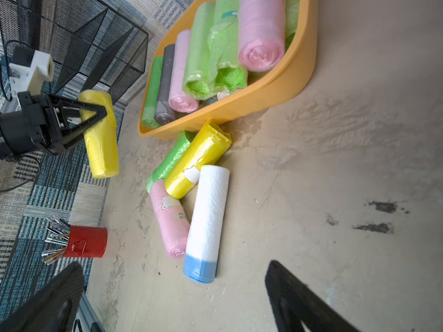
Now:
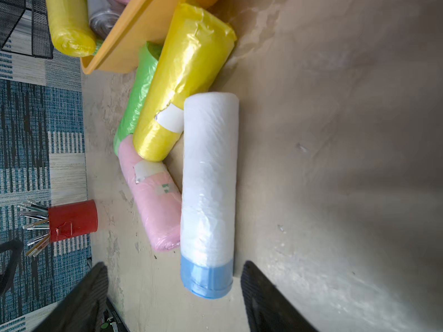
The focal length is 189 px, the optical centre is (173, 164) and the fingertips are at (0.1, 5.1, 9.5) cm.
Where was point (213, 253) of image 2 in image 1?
[206, 252]
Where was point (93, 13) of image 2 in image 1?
[158, 112]
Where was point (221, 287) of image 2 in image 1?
[208, 276]
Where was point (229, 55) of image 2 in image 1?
[227, 149]
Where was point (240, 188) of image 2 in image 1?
[225, 220]
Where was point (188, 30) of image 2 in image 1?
[208, 136]
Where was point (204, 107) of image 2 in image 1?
[211, 172]
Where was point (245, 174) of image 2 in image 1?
[228, 212]
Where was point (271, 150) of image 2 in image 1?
[242, 199]
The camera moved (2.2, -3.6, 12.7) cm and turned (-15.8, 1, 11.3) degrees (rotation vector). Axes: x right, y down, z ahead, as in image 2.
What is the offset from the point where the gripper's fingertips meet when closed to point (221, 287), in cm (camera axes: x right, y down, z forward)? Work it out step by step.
Same point in image 1: (208, 276)
Lens distortion: small
Corrected for the turn = (208, 276) rotated by (15.8, -1, -11.3) degrees = (215, 207)
Parallax in y = 207 - 287 = -80 px
Pixels from centre = 207 - 164 = 43 px
Depth = (focal length · move down - pixels from centre · move ahead) / parallax = (189 · (-3.6) - 43 · 12.7) / (-80) = (-680.4 - 546.1) / (-80) = -1226.5 / (-80) = 15.3 cm
Right of the camera ≈ 3.9 cm
Down from the camera ≈ 9.3 cm
Offset = (right, down, depth) - fingertips = (3.9, 9.3, 15.3) - (0.1, 5.1, 9.5) = (3.8, 4.2, 5.8) cm
Between the fingers? no
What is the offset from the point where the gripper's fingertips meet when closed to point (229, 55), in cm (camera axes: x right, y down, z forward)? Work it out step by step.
Same point in image 1: (227, 149)
Lens distortion: small, but non-square pixels can throw off triangulation
Depth by eye ≈ 14.9 cm
Right of the camera ≈ 4.4 cm
Down from the camera ≈ -8.0 cm
Offset = (right, down, depth) - fingertips = (4.4, -8.0, 14.9) - (0.1, 5.1, 9.5) = (4.3, -13.1, 5.4) cm
Between the fingers? no
